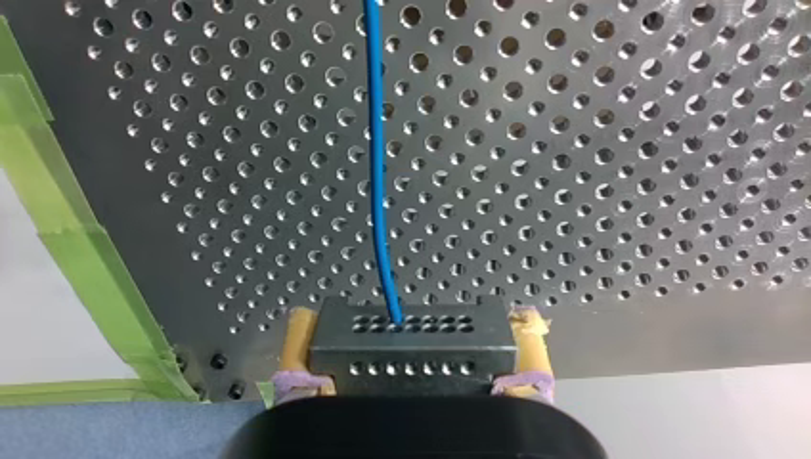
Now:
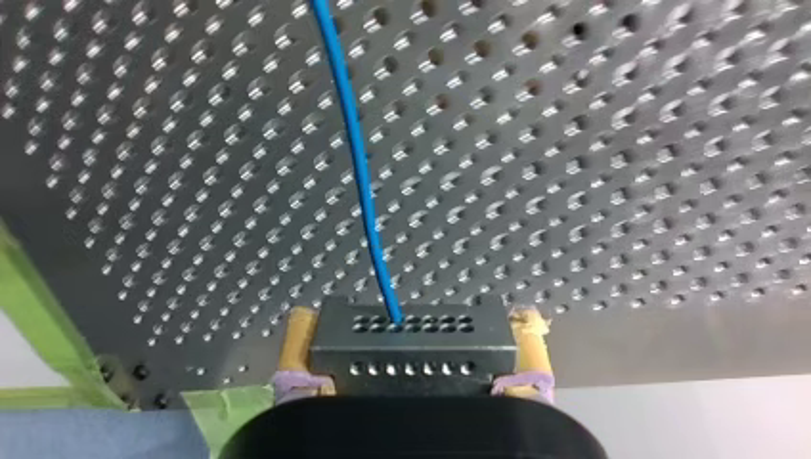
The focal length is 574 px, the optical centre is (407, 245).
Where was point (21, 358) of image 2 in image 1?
[92, 351]
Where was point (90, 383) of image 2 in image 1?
[163, 374]
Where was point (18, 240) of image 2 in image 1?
[106, 226]
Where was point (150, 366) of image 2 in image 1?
[227, 354]
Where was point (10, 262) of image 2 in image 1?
[95, 250]
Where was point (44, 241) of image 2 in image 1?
[134, 228]
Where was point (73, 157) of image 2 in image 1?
[177, 140]
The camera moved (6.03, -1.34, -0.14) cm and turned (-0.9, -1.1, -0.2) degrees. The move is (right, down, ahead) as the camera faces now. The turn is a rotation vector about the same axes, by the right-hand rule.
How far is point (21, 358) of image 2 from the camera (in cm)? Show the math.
Same point in image 1: (92, 351)
Lens distortion: small
Without the rotation = (92, 351) rotated by (0.9, 1.1, 0.2) degrees = (107, 340)
Shift in x = 107 − 21 = 86 px
Pixels from centre = 107 − 407 = -300 px
Depth = (focal length × move right − pixels from centre × move ahead) ÷ shift = (574 × 6.03 − (-300) × (-0.14)) ÷ 86 = (3461.22 − 42) ÷ 86 = 3419.22 ÷ 86 = 39.8 cm
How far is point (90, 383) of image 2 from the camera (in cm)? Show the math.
Same point in image 1: (163, 374)
Lens distortion: small
Without the rotation = (163, 374) rotated by (0.9, 1.1, 0.2) degrees = (176, 363)
Shift in x = 176 − 90 = 86 px
Pixels from centre = 176 − 407 = -231 px
Depth = (focal length × move right − pixels from centre × move ahead) ÷ shift = (574 × 6.03 − (-231) × (-0.14)) ÷ 86 = (3461.22 − 32.34) ÷ 86 = 3428.88 ÷ 86 = 39.9 cm
